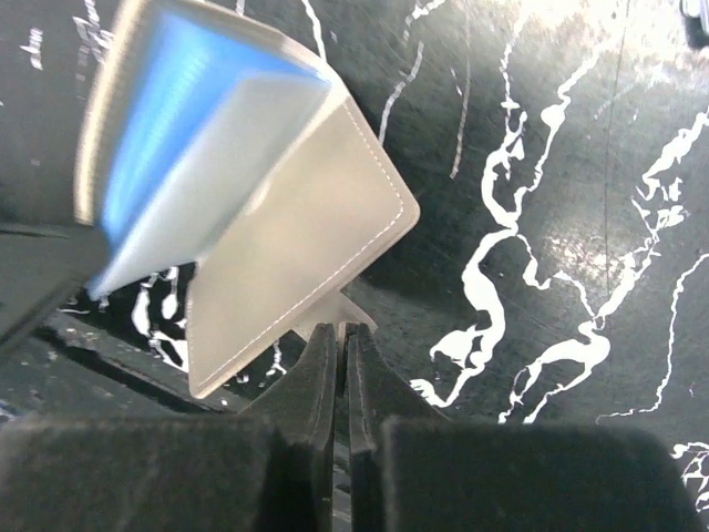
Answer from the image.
What distance separates the spot at pixel x=324, y=202 from the spot at pixel x=480, y=106 in cm?
Answer:
~6.6 cm
What distance separates the spot at pixel x=339, y=208 from the spot at pixel x=606, y=246 in cm?
Answer:
~10.1 cm
What distance separates the spot at pixel x=207, y=169 from the spot at pixel x=450, y=338 in cm?
Answer:
~12.0 cm
Tell me the distance from the camera to the spot at pixel x=339, y=208. (in cm)
Answer:
~14.8 cm
Depth estimate for the spot at pixel x=606, y=246, please. (in cm)
Answer:
~17.5 cm
Is the spot at pixel x=450, y=338 nearer to the point the photo was taken from than the spot at pixel x=207, y=169? Return a boolean.
Answer:
False
